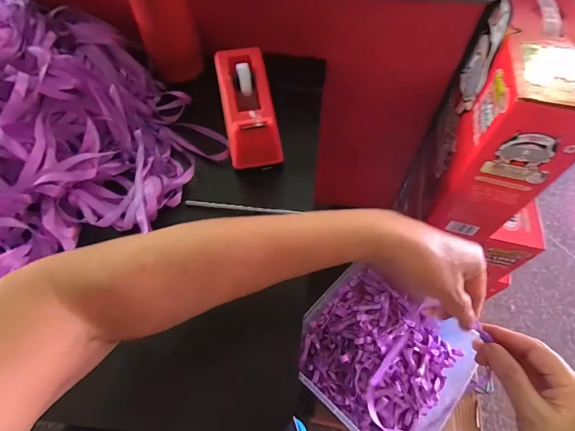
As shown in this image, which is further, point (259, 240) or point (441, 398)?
point (441, 398)

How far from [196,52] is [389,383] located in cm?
66.0

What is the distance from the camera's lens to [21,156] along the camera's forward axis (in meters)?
0.36

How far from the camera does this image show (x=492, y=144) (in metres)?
0.37

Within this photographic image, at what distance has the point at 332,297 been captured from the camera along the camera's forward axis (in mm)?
717

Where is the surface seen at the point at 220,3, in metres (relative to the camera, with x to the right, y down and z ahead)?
(-0.105, -0.336, 0.534)

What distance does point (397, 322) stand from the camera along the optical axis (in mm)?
676

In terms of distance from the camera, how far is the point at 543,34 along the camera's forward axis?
380mm

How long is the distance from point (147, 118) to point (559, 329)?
132.2 cm

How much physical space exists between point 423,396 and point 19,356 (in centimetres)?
67.3

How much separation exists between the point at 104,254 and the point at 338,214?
0.493ft

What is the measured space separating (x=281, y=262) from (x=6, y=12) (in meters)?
0.48

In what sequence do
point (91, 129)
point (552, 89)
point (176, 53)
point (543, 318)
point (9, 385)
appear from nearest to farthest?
point (9, 385), point (552, 89), point (91, 129), point (176, 53), point (543, 318)

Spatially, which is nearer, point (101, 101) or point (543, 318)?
point (101, 101)

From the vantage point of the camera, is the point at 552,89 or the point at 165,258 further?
the point at 552,89

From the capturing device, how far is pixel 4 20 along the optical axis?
0.42 meters

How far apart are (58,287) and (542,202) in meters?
1.68

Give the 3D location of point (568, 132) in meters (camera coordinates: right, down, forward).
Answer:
(0.294, -0.086, 0.335)

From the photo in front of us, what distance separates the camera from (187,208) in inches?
15.56

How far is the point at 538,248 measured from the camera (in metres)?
0.56

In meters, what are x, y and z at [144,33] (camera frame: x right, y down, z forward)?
(-0.187, -0.240, 0.449)

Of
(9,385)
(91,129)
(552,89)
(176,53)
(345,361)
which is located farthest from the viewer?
(345,361)

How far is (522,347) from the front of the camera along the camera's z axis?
273 mm
